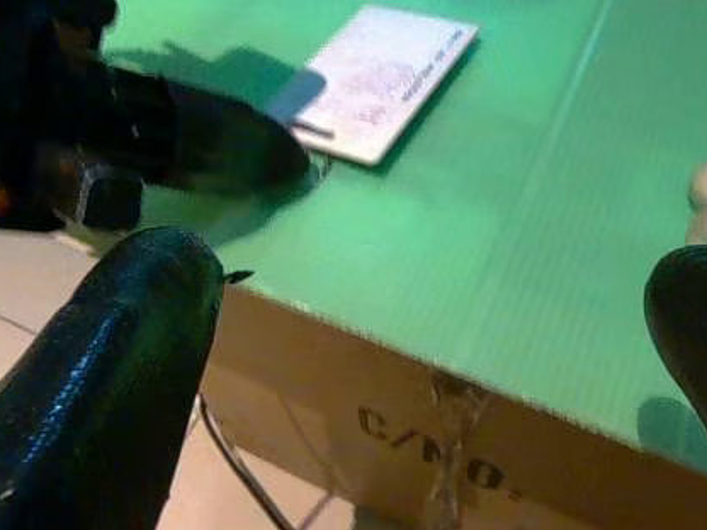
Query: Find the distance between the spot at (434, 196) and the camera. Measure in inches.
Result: 8.2 inches
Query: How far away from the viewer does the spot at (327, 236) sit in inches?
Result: 8.1 inches
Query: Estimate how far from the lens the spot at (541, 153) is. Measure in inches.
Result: 8.3 inches
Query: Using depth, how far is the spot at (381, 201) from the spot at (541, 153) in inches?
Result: 2.0 inches
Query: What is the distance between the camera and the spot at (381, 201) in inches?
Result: 8.2 inches
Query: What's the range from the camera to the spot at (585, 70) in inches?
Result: 8.9 inches
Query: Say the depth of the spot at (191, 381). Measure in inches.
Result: 3.5 inches
